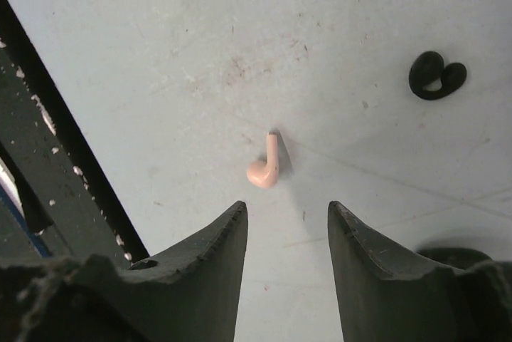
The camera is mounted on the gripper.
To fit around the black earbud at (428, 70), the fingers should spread 1 inch.
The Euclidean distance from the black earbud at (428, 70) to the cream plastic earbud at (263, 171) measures 4 inches.
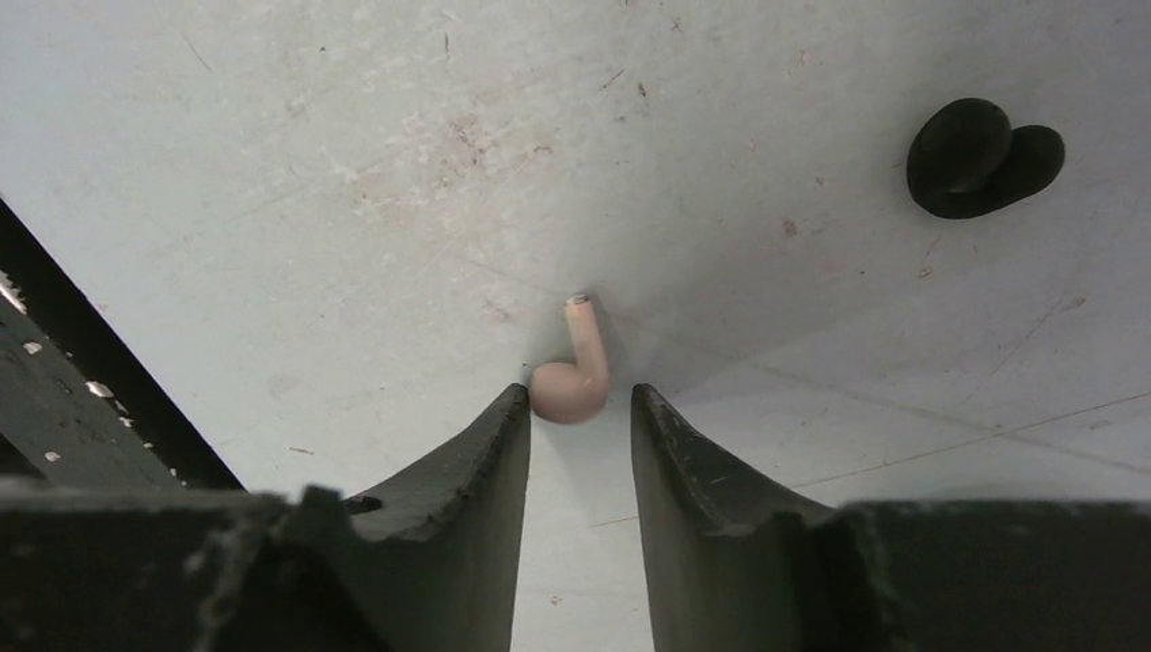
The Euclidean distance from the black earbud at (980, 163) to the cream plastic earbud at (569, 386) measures 4 inches.
